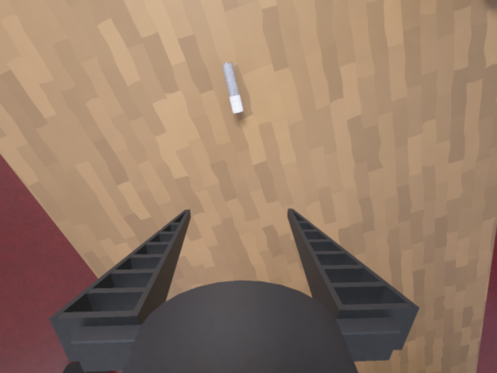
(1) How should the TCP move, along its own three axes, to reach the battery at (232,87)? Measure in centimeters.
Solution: 0.5 cm left / 8.3 cm up / 9.2 cm forward.
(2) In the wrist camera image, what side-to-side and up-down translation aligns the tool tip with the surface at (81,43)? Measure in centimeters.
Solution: 14.0 cm left / 12.0 cm up.
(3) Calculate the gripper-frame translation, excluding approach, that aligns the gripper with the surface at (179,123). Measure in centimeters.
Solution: 6.1 cm left / 4.8 cm up.
